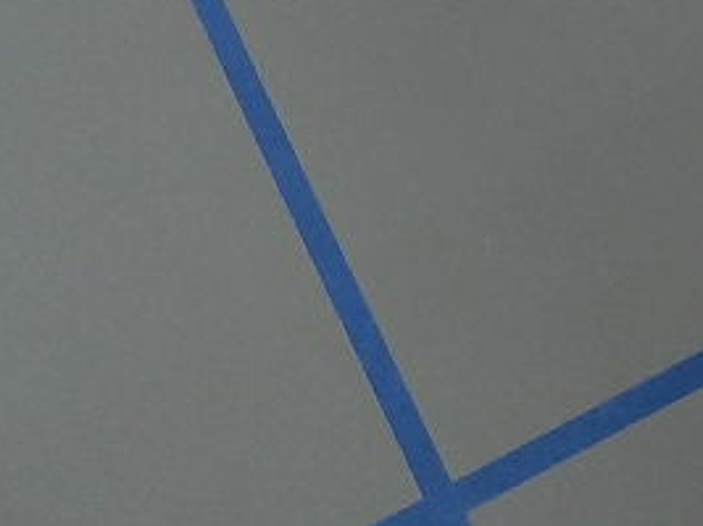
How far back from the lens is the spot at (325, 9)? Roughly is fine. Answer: 418 mm
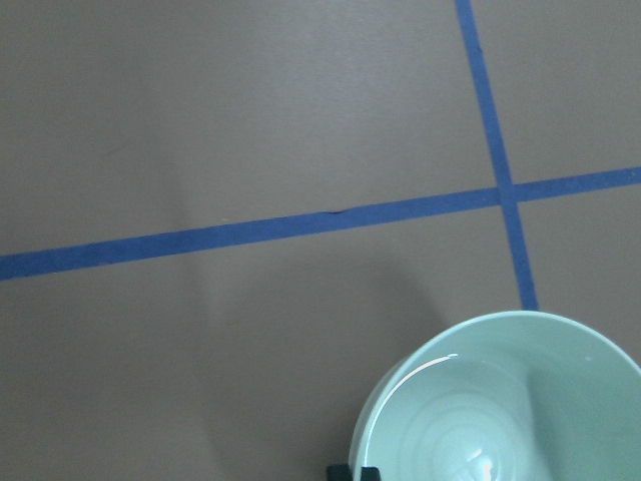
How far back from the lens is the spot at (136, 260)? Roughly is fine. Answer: 200 mm
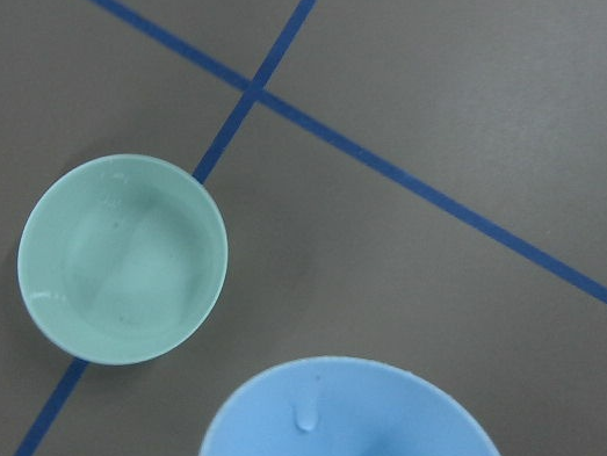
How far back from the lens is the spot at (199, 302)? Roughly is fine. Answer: 339 mm
